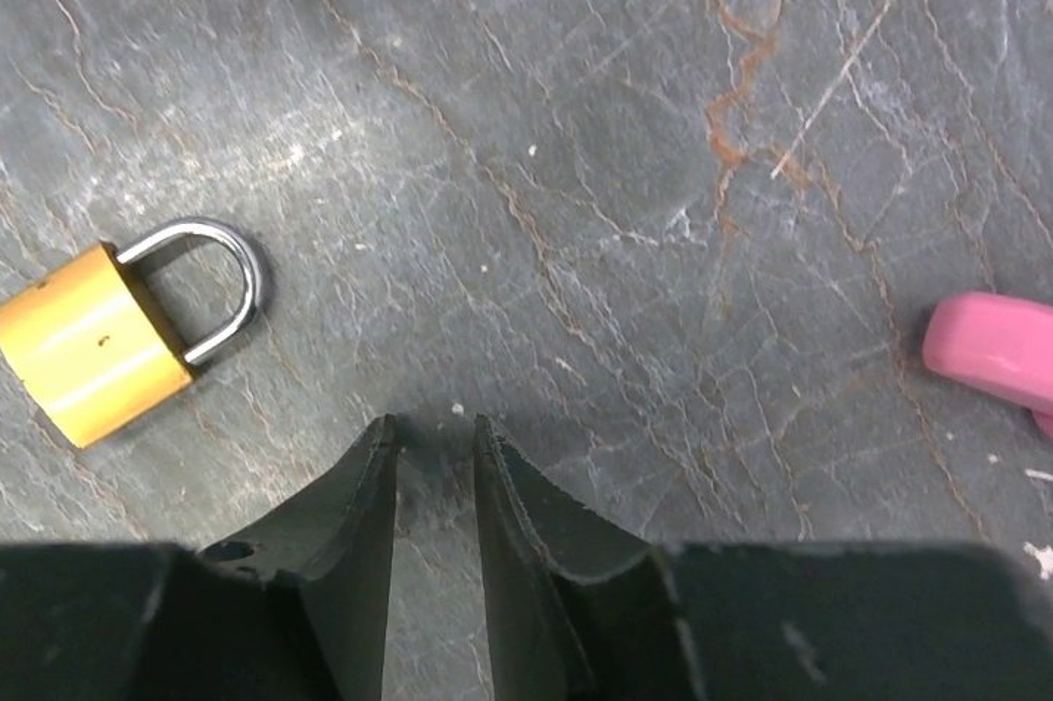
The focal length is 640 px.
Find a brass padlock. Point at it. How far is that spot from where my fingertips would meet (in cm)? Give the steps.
Where the fingertips would meet: at (436, 429), depth ≈ 14.9 cm
Brass padlock: at (87, 339), depth ≈ 13.7 cm
Forward = object depth - fingertip depth = 13.7 - 14.9 = -1.2 cm
Right of the fingertips ≈ -7.5 cm
Down from the fingertips ≈ -2.1 cm
Distance = √(forward² + right² + down²) = √((-1.2)² + (-7.5)² + (-2.1)²) = 7.9 cm
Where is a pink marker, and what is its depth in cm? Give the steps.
Location: (997, 337)
Opposite edges: (993, 392), (1042, 305)
Size in pixels = √((1042 - 993)² + (392 - 305)²) = 100 px
Actual size ≈ 2.0 cm
Depth = focal length · actual size / size in pixels = 640 · 2.0 / 100 = 12.8 cm
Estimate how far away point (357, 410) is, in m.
0.153
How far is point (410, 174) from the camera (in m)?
0.147
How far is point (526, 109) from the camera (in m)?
0.146
